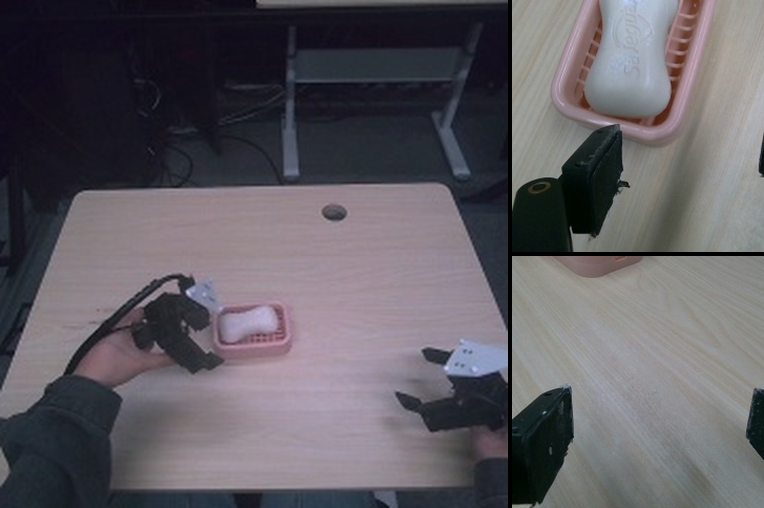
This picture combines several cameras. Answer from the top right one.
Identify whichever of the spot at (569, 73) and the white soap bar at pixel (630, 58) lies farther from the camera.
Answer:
The spot at (569, 73).
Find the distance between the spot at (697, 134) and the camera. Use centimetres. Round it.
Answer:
Approx. 16cm.
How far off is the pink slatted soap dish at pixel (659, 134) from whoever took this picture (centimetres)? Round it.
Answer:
Approx. 13cm.
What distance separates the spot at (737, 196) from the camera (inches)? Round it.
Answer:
Approx. 6in.
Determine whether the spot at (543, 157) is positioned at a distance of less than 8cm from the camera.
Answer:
Nope.
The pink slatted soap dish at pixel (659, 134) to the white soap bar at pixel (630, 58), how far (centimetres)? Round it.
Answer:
Approx. 5cm.
